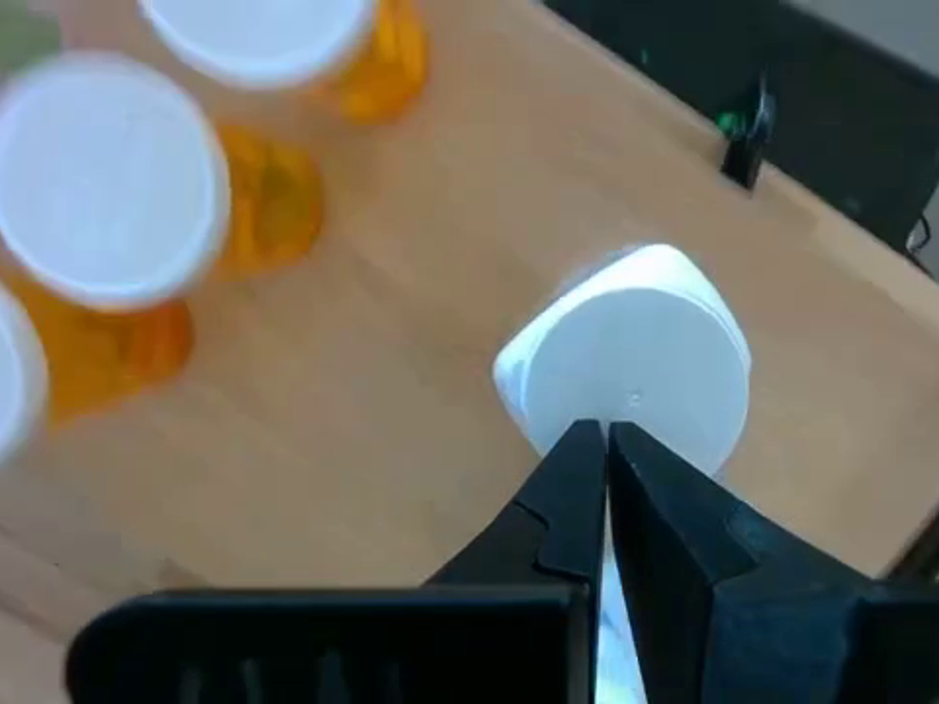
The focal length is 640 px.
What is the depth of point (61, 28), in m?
0.177
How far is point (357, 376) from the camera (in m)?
0.194
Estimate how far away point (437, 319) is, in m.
0.191
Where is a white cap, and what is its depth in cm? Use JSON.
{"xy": [104, 169], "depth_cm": 12.1}
